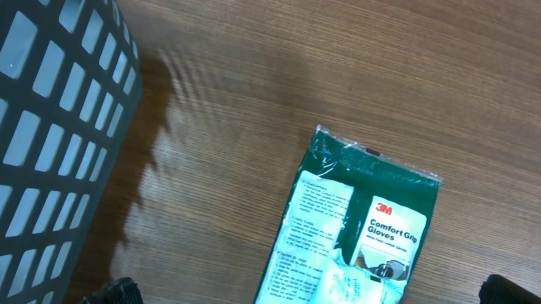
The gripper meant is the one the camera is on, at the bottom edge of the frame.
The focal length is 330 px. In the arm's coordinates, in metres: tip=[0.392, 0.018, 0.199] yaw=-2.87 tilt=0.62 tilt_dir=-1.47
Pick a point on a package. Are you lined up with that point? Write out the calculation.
Package: at (358, 211)
Going straight down, the gripper lands at: (282, 251)
Gap right in the picture ~ 0.069 m
Gap up in the picture ~ 0.037 m
Picture right, in the arm's axes = (cos(yaw), sin(yaw)) = (cos(-2.87), sin(-2.87)) = (-0.963, -0.268)
Picture up, in the arm's axes = (-sin(yaw), cos(yaw)) = (0.268, -0.963)
Move = gap right * picture right + gap up * picture up = 0.069 * (-0.963, -0.268) + 0.037 * (0.268, -0.963) = (-0.057, -0.054) m
Goal = tip + move = (0.392, 0.018) + (-0.057, -0.054) = (0.335, -0.036) m
Distance to move = sqrt((-0.057)**2 + (-0.054)**2) = 0.079 m
Lined up (within 0.02 m)? 0.079 >= 0.02, so no
